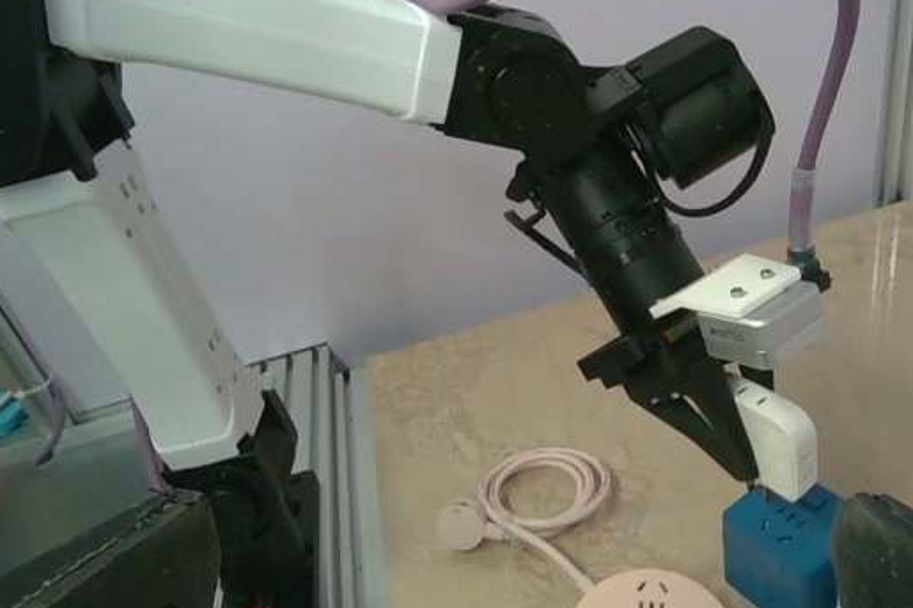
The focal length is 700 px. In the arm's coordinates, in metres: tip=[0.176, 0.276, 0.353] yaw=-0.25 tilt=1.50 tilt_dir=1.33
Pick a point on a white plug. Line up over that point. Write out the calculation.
White plug: at (779, 428)
Going straight down, the gripper lands: below the image
Error right in the image: about 0.098 m
Error up in the image: about 0.194 m
Image right, in the arm's axes = (cos(yaw), sin(yaw)) = (cos(-0.25), sin(-0.25)) = (0.969, -0.247)
Image up, in the arm's axes = (-sin(yaw), cos(yaw)) = (0.247, 0.969)
Move = error right * image right + error up * image up = 0.098 * (0.969, -0.247) + 0.194 * (0.247, 0.969) = (0.143, 0.164) m
Goal = tip + move = (0.176, 0.276) + (0.143, 0.164) = (0.319, 0.440) m
Distance to move = sqrt(0.143^2 + 0.164^2) = 0.218 m
Lined up to begin with (within 0.02 m)? 0.218 >= 0.02, so no
